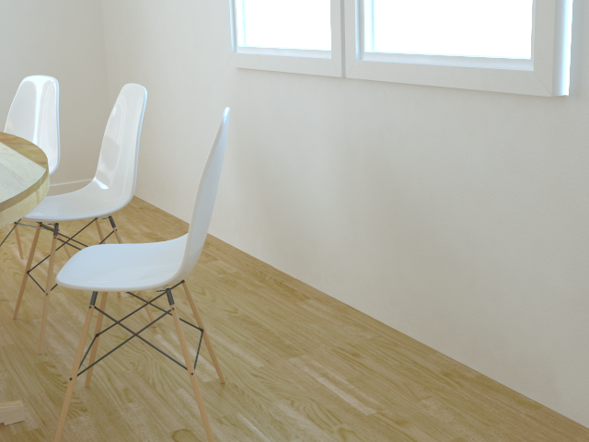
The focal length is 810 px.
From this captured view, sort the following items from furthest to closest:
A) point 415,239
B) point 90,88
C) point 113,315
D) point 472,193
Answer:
point 90,88 > point 113,315 > point 415,239 > point 472,193

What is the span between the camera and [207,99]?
4053mm

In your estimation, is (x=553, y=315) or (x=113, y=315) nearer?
(x=553, y=315)

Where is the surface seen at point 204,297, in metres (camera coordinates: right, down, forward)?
(-0.37, 0.32, 3.36)

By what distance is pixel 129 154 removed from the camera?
3.05 meters

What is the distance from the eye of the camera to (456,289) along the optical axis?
2.67m

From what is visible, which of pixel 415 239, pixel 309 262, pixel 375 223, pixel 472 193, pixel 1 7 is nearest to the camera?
pixel 472 193

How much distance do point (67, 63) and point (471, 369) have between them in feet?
11.7

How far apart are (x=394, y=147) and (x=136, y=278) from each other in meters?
1.06

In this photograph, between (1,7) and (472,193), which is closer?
(472,193)

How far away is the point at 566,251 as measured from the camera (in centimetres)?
226

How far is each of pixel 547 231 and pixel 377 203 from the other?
77 centimetres

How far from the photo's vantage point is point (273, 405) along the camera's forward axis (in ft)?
8.06

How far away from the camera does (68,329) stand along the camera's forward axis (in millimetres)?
3074

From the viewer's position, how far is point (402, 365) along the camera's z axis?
8.88 feet

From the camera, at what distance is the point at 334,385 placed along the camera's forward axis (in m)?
2.58

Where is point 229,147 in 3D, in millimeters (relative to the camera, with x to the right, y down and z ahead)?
(-315, -355, 3926)

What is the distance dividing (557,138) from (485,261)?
1.58ft

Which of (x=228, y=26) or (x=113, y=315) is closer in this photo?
(x=113, y=315)

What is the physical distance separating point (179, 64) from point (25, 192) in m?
2.30

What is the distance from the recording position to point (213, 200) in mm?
2199

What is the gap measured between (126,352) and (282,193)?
105cm

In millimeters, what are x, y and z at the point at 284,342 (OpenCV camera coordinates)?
(-36, 429, 2909)
